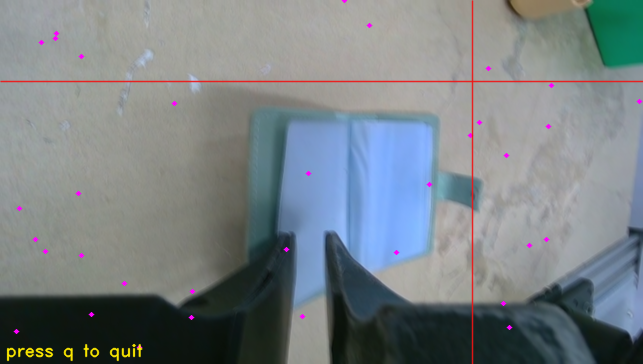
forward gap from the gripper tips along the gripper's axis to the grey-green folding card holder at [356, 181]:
49 millimeters.
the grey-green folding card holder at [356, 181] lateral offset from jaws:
Right 25 millimeters.
